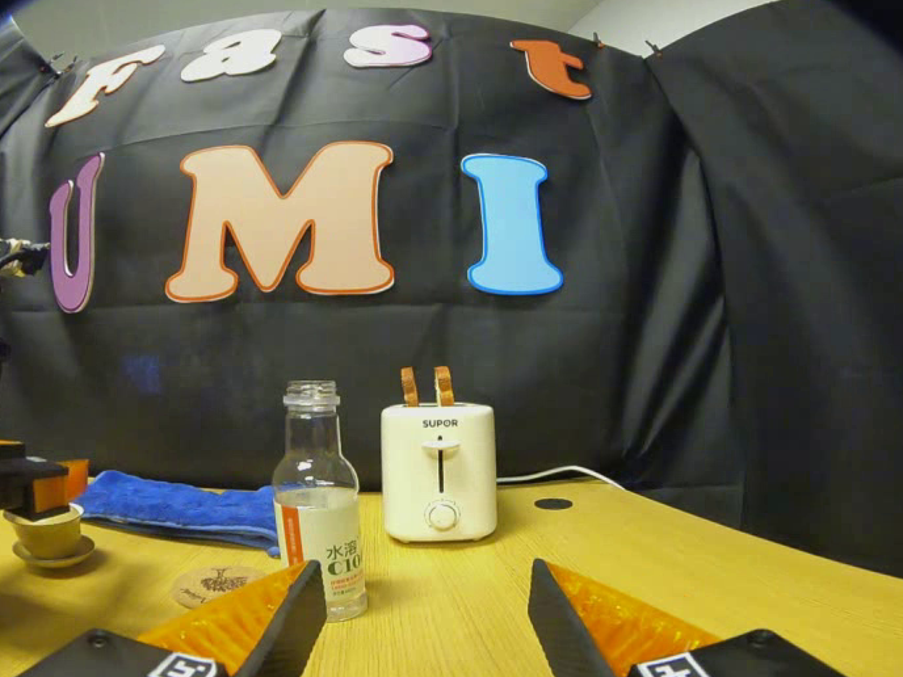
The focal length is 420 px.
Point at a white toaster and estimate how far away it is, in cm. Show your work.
Pixel: (435, 437)
Edge pixels: (382, 473), (495, 471)
Span in pixels = sqrt((495 - 382)^2 + (473 - 471)^2) = 113 px
Physical span ≈ 12.4 cm
Distance from the camera = focal length * physical span / span in pixels = 420 * 12.4 / 113 = 46.1 cm
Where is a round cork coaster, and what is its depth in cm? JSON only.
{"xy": [201, 584], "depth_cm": 30.4}
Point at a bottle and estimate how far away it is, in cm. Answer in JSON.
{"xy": [318, 518], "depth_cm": 27.0}
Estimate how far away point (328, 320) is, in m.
0.642
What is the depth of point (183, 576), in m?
0.314
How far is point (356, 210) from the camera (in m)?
0.628
